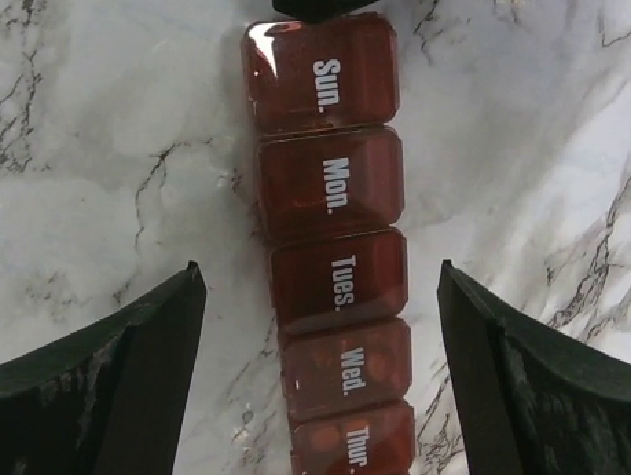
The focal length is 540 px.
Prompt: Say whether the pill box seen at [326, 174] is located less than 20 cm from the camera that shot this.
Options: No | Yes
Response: Yes

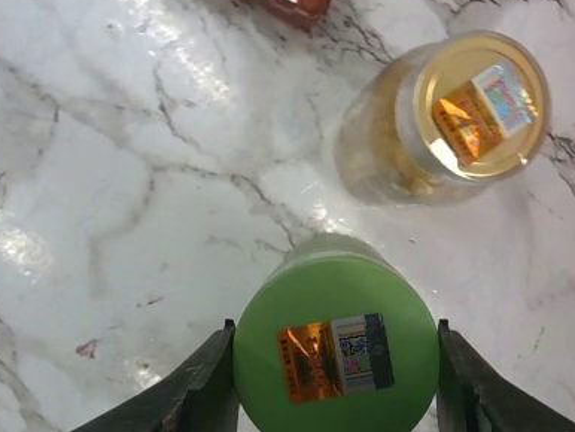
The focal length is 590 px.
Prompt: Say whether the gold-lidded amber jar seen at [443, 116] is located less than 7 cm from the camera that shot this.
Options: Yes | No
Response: No

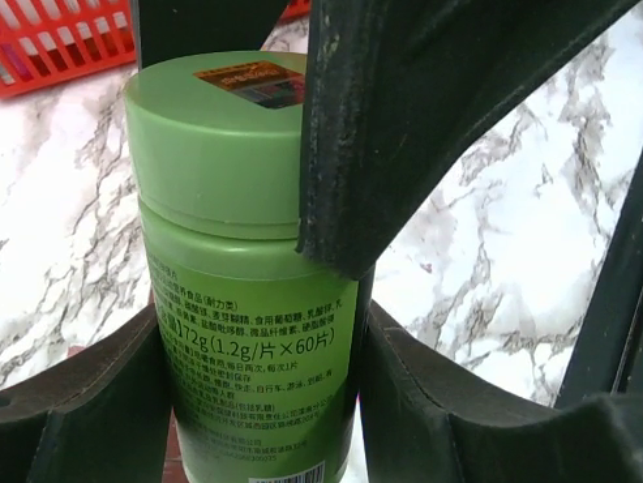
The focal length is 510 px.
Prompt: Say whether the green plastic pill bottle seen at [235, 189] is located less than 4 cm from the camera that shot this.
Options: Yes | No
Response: No

